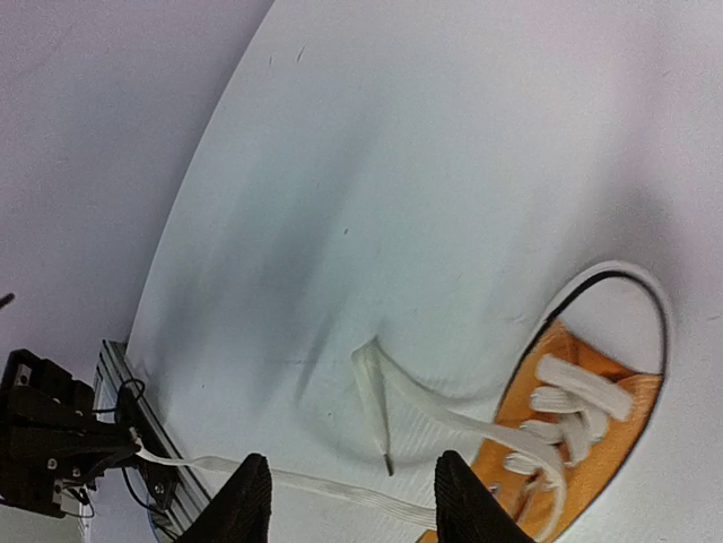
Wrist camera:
1. In this wrist-cam shot, is the shoe at (588, 430) on the left or the right side of the fingers?
right
2. How far does the TCP still need to travel forward to reach the level of the shoe at (588, 430)? No need to be exact.
About 4 centimeters.
